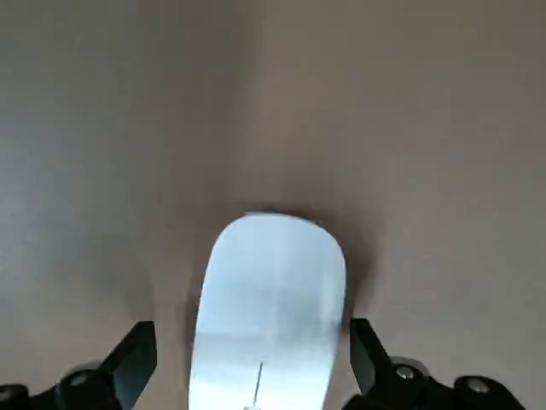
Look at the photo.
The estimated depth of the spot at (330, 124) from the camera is 13.8cm.
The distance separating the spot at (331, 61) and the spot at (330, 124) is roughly 2.5cm.
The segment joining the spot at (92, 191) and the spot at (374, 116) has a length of 12.6cm.
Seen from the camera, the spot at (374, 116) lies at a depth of 13.7cm.
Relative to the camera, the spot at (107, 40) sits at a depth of 13.6cm.
